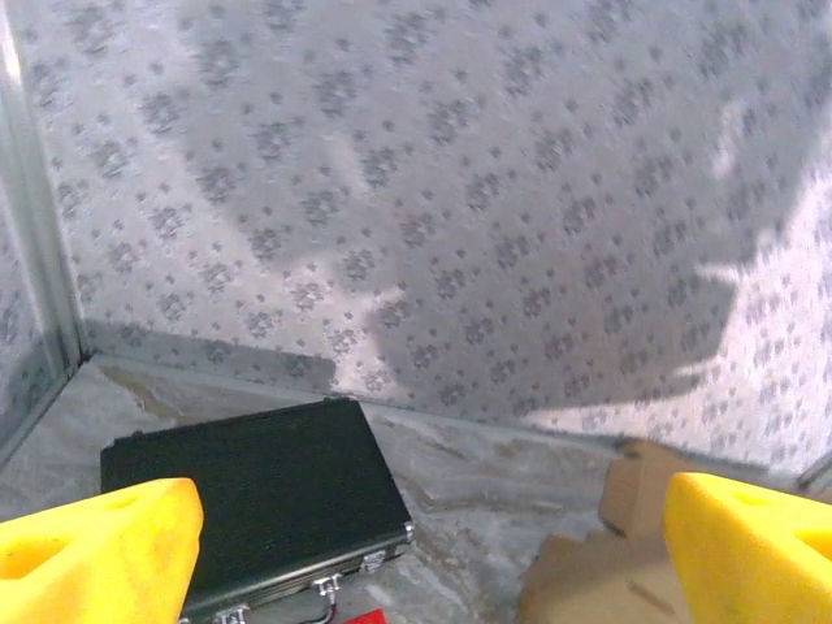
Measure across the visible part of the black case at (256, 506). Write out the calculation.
Real span ≈ 20.5 cm
Opposite edges: (228, 418), (285, 594)
Apparent span = sqrt((285 - 228)^2 + (594 - 418)^2) = 185 px
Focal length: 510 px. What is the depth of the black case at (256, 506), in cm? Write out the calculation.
Distance = focal length * real span / apparent span = 510 * 20.5 / 185 = 56.5 cm
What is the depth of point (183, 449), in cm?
56.0
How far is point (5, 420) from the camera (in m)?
0.607
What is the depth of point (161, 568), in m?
0.082
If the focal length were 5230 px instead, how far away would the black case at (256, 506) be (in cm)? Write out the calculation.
Distance = focal length * real span / apparent span = 5230 * 20.5 / 185 = 579.5 cm
